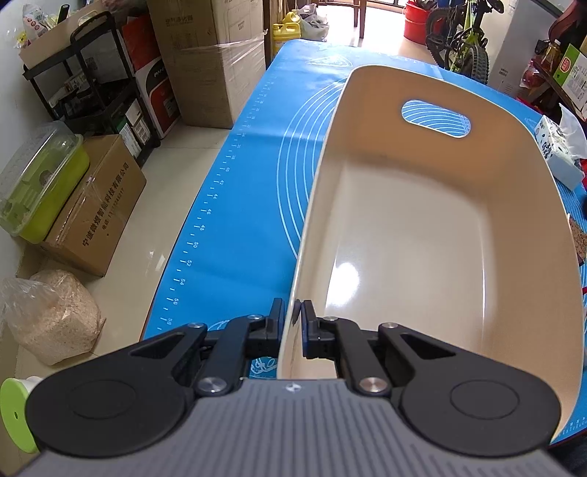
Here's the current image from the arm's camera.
Could you estimate how far the spot at pixel (116, 218) is from the camera, in cm? Digits only.
Answer:
73.1
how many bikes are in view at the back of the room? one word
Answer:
One
Where along the depth axis is the spot at pixel (227, 336), counting from the camera, in cm? Digits only.
Answer:
8.6
Depth check: is the spot at pixel (84, 241) in front of the bin at (422, 235) from the camera's point of view? True or false?
Answer:
False
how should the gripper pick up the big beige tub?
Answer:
Pinch its thin rim between the fingers and lift slowly, keeping it level.
Give the depth of the spot at pixel (489, 138) relative to the camera. Use cm. Digits only.
Answer:
23.2
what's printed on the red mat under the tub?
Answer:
The mat's blue, with white lines and markings.
